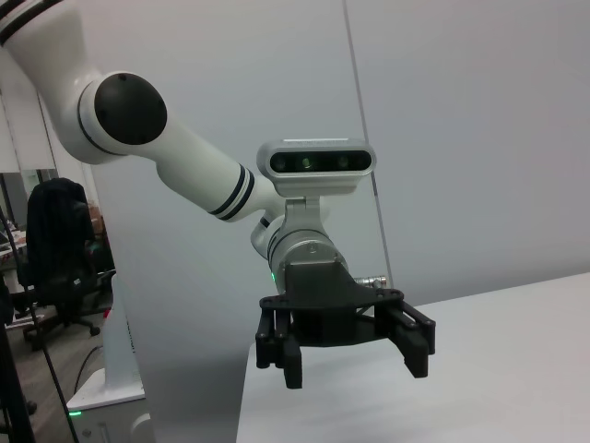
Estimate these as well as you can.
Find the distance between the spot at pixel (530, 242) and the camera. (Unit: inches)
33.8 in.
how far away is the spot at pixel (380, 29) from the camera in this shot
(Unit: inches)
31.3 in.
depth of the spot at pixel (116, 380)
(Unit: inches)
81.6 in.
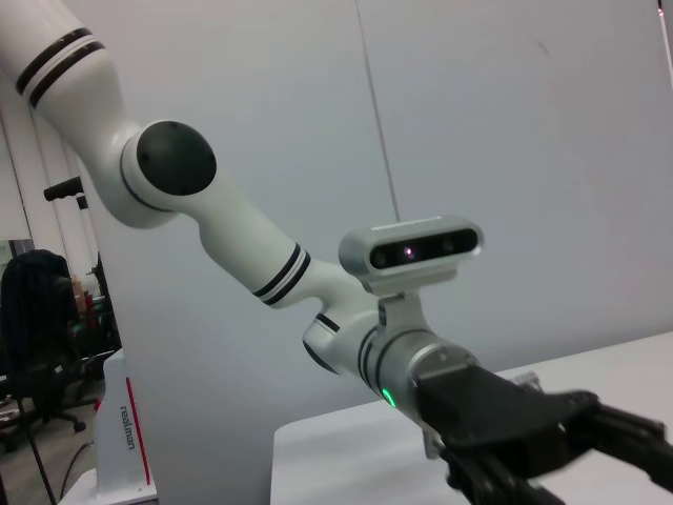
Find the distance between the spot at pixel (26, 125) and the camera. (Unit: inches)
244.6 in.
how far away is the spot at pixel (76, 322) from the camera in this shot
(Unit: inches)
161.5 in.
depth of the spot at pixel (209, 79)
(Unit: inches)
32.5 in.
